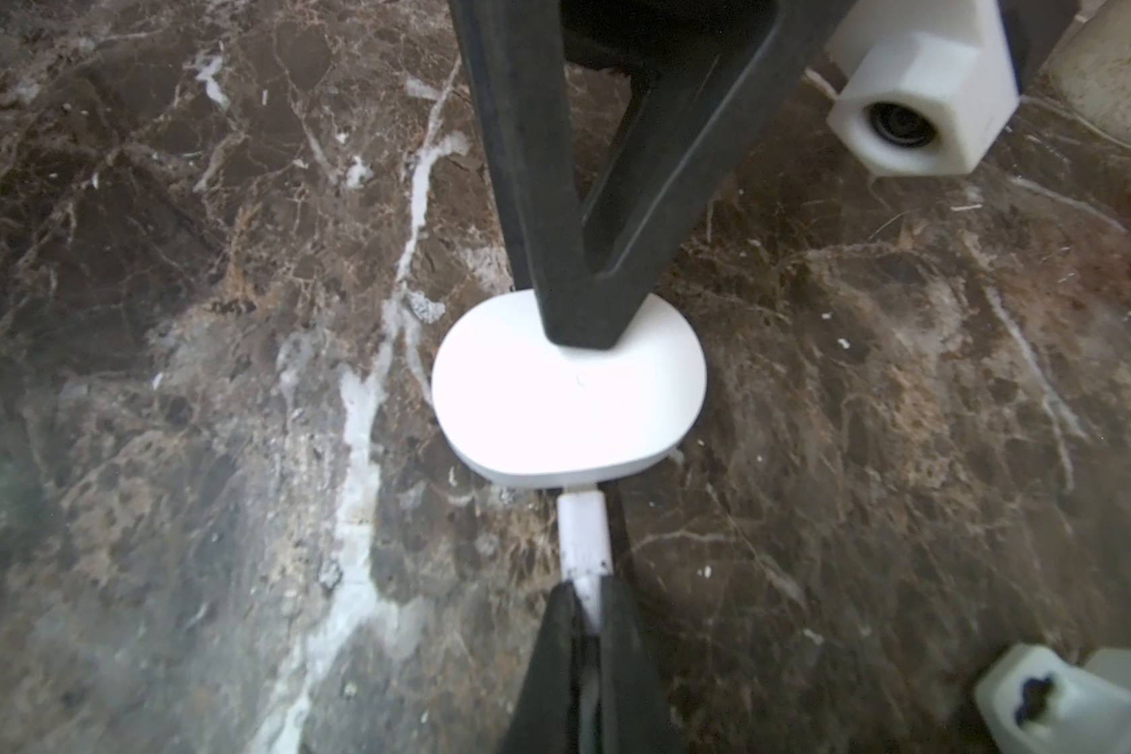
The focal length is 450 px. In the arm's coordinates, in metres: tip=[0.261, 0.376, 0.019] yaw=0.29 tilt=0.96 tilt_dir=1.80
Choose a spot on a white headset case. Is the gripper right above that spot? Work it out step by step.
White headset case: at (570, 397)
Spot straight below the gripper: (593, 607)
Error right in the picture ≈ -0.007 m
Error up in the picture ≈ 0.036 m
Picture right, in the arm's axes = (cos(yaw), sin(yaw)) = (cos(0.29), sin(0.29)) = (0.958, 0.286)
Picture up, in the arm's axes = (-sin(yaw), cos(yaw)) = (-0.286, 0.958)
Move = error right · picture right + error up · picture up = -0.007 · (0.958, 0.286) + 0.036 · (-0.286, 0.958) = (-0.017, 0.032) m
Target = tip + move = (0.261, 0.376) + (-0.017, 0.032) = (0.244, 0.408) m
Length of the move = √((-0.017)² + 0.032²) = 0.036 m
Lined up (within 0.02 m)? 0.036 ≥ 0.02, so no
